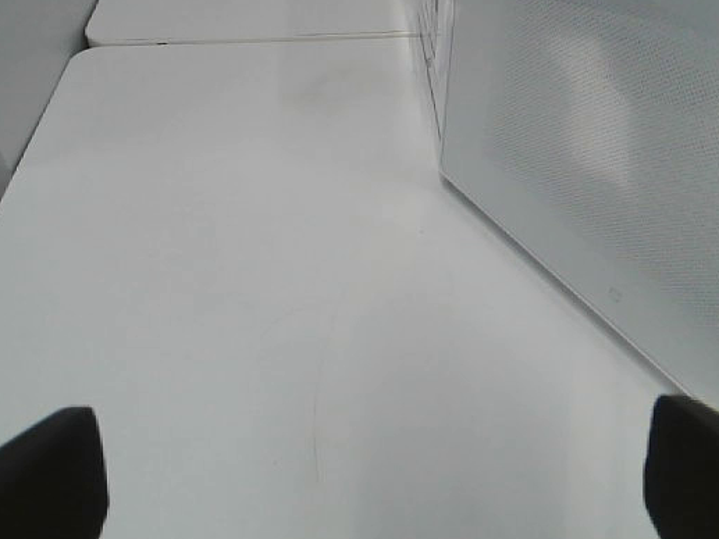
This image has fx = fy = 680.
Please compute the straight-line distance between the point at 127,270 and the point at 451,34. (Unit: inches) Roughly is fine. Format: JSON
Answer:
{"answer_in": 11}
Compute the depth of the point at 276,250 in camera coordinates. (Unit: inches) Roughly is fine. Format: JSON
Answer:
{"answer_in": 20}
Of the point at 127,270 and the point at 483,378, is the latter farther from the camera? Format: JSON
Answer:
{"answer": false}
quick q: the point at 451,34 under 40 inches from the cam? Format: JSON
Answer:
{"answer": true}
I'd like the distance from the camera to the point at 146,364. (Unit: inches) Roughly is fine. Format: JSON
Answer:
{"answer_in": 17}
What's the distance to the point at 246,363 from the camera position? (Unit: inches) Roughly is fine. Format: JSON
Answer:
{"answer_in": 17}
